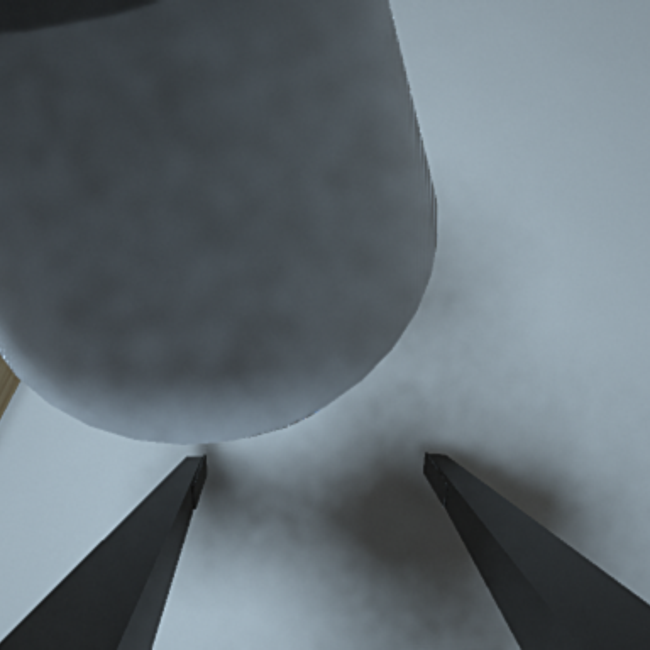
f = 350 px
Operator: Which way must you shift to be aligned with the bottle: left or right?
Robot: In the photo, the bottle is found to the left of the gripper.
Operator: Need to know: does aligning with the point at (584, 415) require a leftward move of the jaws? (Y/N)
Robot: N
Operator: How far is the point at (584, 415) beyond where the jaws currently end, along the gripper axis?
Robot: The approach depth from the fingertips to the point at (584, 415) is about 0.011 m.
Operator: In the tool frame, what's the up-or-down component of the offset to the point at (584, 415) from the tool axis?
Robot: In end-effector coordinates, the vertical delta from the gripper's pointing axis to the point at (584, 415) is 0.012 m up.
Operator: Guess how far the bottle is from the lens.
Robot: The bottle lies at roughly 0.017 m from the camera.
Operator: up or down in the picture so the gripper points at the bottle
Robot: In my own camera frame, to point at the bottle I have to go up.
